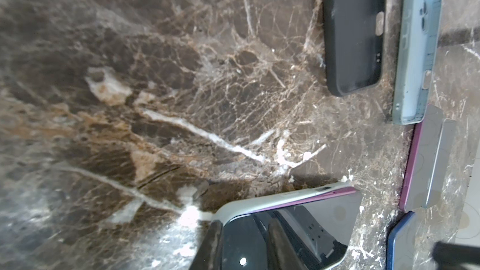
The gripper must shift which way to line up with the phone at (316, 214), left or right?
right
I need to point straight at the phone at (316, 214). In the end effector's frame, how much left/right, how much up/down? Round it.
6 centimeters right, 3 centimeters down
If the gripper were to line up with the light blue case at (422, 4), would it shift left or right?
right
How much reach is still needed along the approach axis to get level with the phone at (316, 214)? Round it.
4 centimeters
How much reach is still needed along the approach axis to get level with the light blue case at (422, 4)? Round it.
20 centimeters
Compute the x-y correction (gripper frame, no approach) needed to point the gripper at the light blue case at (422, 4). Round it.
22 centimeters right, 11 centimeters up
